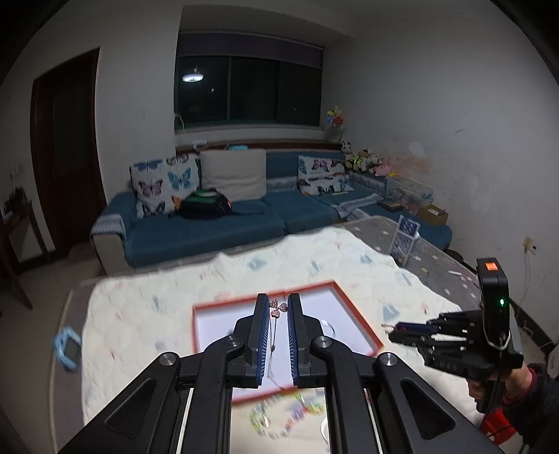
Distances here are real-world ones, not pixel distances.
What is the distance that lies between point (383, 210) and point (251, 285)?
1.645m

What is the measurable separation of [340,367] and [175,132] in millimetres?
2570

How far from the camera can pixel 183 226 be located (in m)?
1.397

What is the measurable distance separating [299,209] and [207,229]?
75.2 centimetres

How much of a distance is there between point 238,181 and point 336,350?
190.9 centimetres

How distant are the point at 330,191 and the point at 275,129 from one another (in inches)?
47.75

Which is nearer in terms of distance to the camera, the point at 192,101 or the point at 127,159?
the point at 127,159

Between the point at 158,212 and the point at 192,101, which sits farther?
the point at 192,101

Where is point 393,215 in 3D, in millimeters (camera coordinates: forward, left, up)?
(1646, -973, 238)

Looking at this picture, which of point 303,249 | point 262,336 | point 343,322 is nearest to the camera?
point 262,336

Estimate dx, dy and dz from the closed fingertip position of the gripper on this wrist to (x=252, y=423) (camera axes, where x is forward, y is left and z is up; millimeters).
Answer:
(89, 39, -218)

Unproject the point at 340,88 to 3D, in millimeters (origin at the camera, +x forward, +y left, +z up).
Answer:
(2292, -818, 2103)

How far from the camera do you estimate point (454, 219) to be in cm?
149.4

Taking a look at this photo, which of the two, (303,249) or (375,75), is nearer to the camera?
(303,249)

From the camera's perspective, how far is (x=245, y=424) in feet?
0.715

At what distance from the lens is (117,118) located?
49.31 inches

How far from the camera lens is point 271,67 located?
2.175 m

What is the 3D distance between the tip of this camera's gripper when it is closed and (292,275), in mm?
380

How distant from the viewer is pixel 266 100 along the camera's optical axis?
2.432 m

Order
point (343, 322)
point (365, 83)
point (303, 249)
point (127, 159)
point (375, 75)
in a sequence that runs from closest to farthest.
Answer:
point (343, 322) → point (303, 249) → point (127, 159) → point (375, 75) → point (365, 83)

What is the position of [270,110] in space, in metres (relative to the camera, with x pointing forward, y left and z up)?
(2.525, 0.135, 1.812)

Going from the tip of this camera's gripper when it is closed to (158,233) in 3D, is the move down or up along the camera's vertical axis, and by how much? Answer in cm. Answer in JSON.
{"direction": "up", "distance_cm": 9.8}

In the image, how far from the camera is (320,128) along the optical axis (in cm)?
286.4

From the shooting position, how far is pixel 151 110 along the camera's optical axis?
1.395m

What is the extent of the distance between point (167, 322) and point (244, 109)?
277.3cm

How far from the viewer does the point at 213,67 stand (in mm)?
1893

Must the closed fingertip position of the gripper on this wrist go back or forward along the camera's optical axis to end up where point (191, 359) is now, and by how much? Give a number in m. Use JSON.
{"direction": "back", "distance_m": 0.062}
